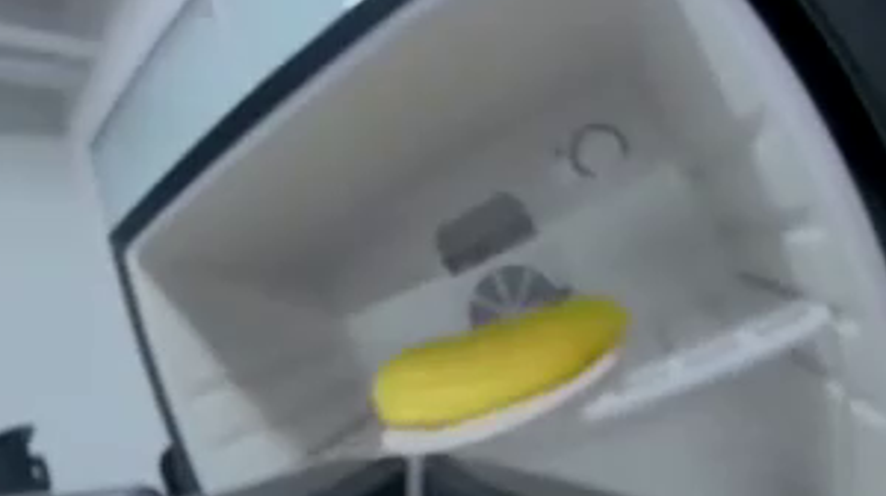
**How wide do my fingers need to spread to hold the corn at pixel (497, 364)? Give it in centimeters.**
4.5 cm.

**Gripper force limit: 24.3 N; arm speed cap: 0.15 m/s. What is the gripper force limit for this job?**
The gripper force limit is 24.3 N.

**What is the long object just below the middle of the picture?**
It looks like a yellow ear of corn, possibly a toy one.

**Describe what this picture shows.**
A blurry, tilted view into a pale, open compartment with a yellow corn-like object on something white in front of it, a round vented shape on the back wall and a white shelf or bar at the right.

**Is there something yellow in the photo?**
Yes, there is.

